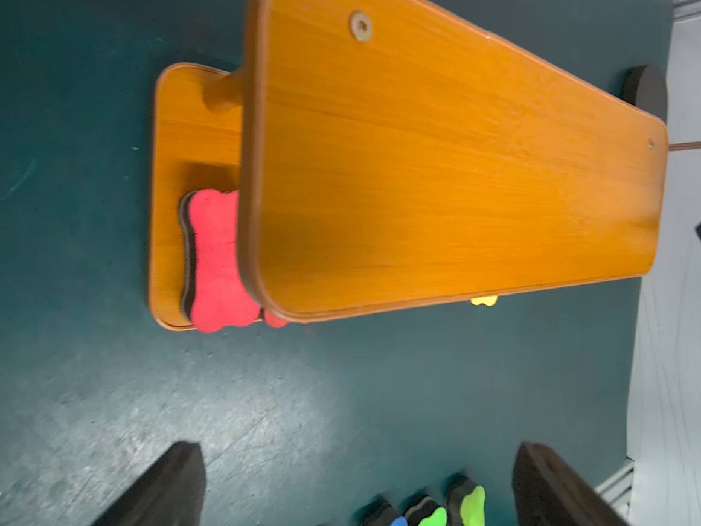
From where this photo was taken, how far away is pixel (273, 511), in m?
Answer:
Estimated at 0.291 metres.
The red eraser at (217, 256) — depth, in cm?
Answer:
About 21.5 centimetres from the camera.
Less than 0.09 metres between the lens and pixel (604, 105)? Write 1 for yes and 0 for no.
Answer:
0
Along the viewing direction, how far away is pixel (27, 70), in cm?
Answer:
18.2 centimetres from the camera.
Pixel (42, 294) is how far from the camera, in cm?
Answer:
Its depth is about 19.8 centimetres.
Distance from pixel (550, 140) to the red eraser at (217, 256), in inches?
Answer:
It comes to 6.8 inches.
